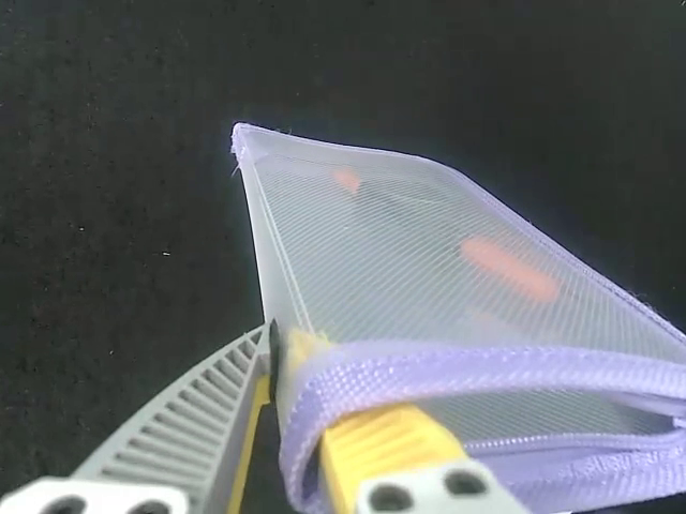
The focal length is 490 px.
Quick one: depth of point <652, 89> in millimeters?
310
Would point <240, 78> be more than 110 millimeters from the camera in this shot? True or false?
True.
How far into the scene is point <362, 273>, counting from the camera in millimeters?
191
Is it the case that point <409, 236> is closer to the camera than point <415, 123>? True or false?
True.
